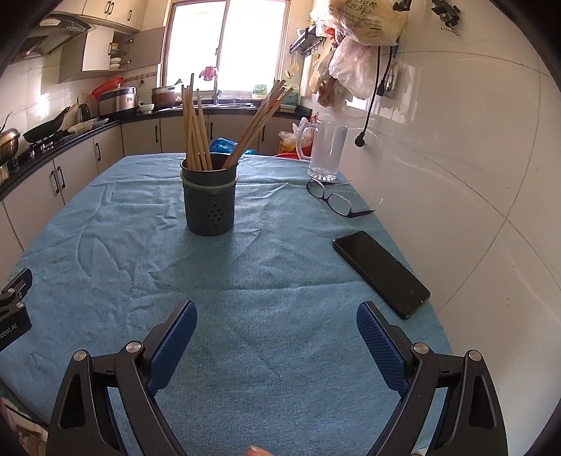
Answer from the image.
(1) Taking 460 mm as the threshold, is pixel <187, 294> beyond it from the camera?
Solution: no
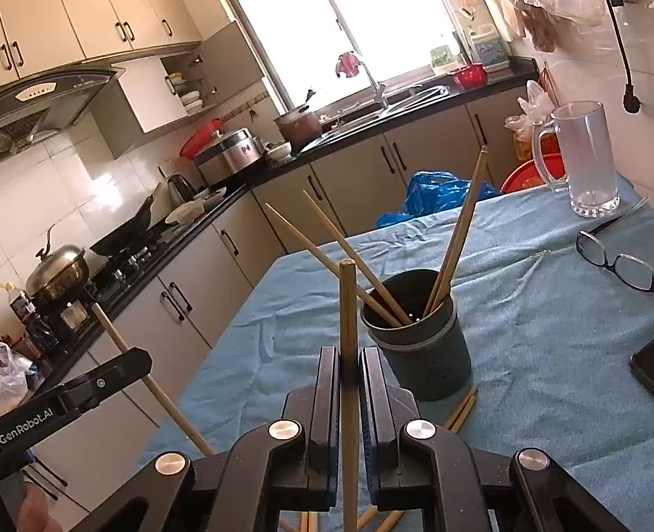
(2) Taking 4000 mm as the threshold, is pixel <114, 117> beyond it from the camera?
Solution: no
